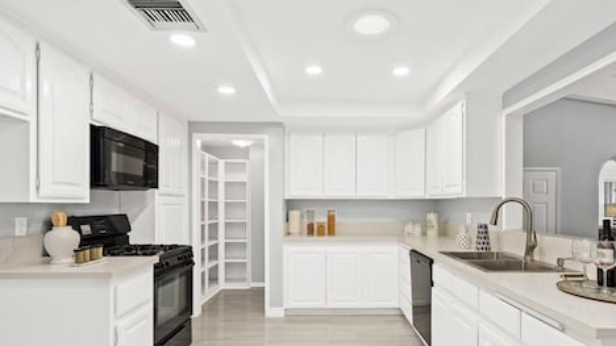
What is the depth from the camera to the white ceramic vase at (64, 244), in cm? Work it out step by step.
Edges: (61, 226), (61, 264)
Real span across the view: about 22.6 cm
Span in the image = 264 - 226 = 38 px
Focal length: about 420 px
Distance = focal length * real span / span in the image = 420 * 22.6 / 38 = 249.8 cm
